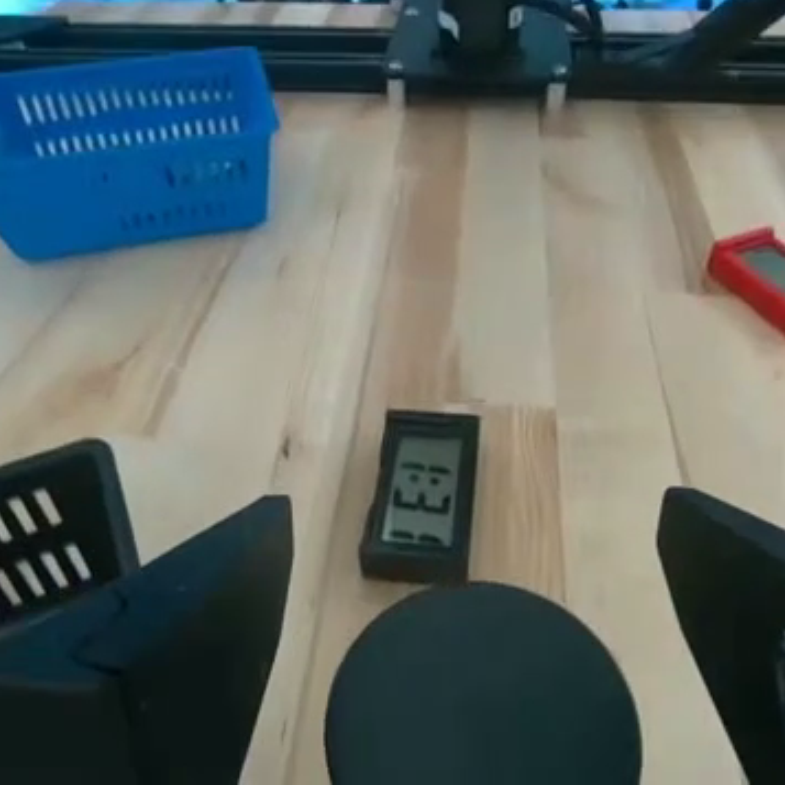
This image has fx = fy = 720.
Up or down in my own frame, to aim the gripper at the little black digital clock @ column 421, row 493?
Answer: down
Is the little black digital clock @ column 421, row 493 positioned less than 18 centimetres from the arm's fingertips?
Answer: yes
